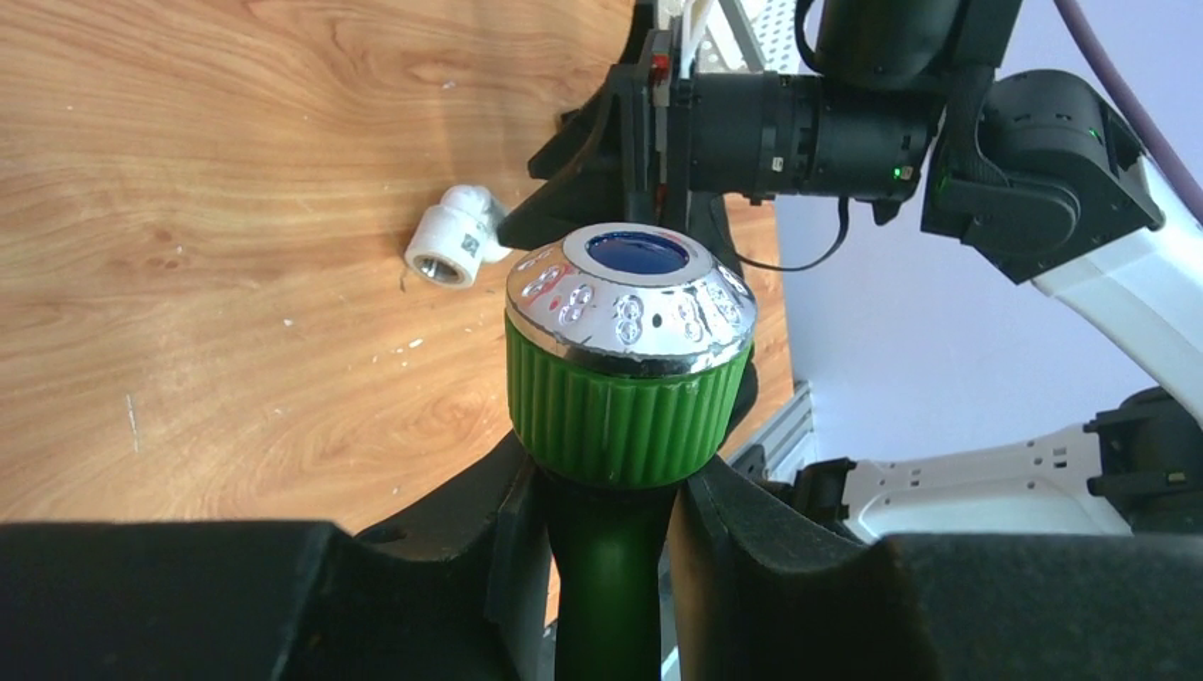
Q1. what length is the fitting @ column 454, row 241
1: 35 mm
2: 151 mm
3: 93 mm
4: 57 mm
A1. 4

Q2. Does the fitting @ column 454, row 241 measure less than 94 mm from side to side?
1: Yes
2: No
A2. 1

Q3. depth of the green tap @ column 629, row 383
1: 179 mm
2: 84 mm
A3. 2

